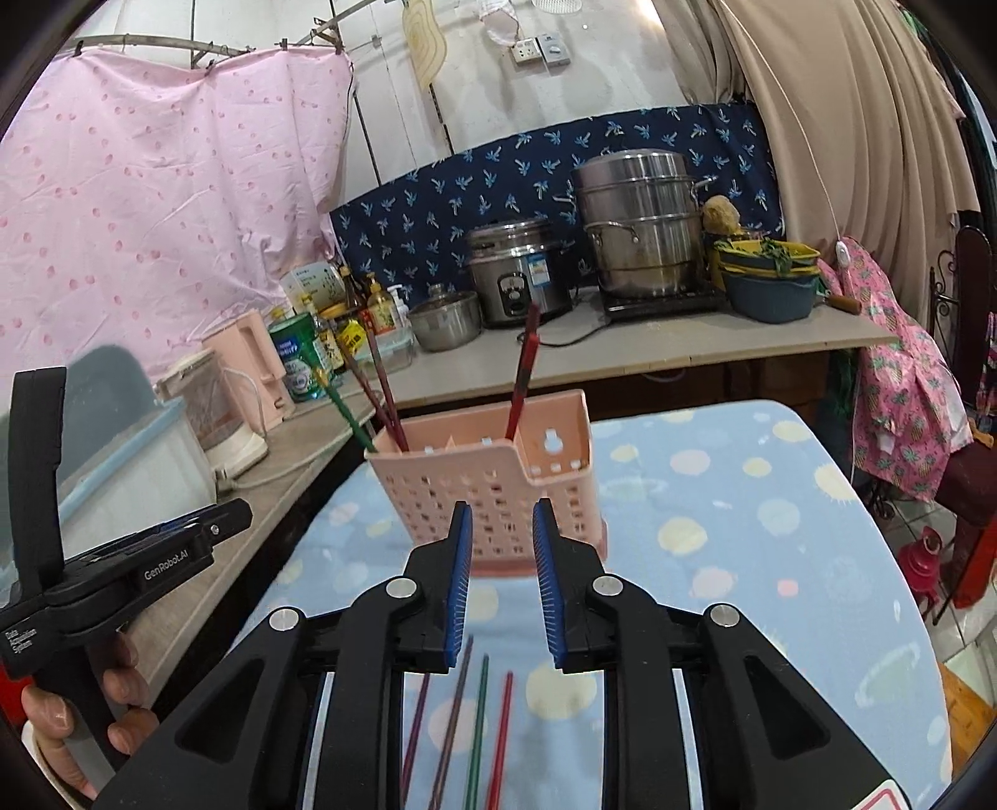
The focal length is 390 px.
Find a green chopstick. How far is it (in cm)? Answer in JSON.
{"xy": [483, 687], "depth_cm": 24.3}
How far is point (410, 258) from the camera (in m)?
1.20
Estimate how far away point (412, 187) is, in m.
1.05
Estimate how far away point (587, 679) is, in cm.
23.1
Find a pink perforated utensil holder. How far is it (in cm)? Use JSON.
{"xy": [462, 457], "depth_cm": 28.5}
